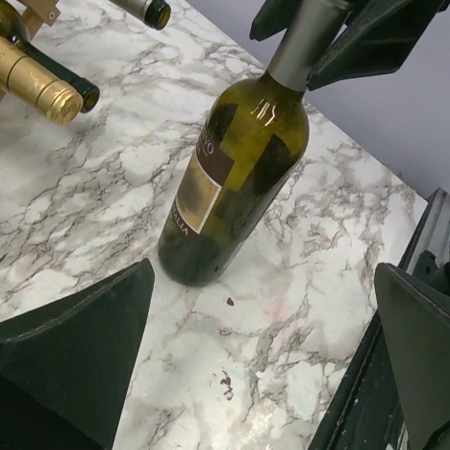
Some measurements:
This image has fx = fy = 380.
Prompt: Looking down from my wrist, is the green wine bottle at pixel [233, 171] off to my left? Answer in JSON.
Response: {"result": true}

Prompt: In gripper-forward terms, how far away is the green wine bottle at pixel [233, 171] from the tips (inches)? Round it. Answer in JSON.
Response: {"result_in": 4}

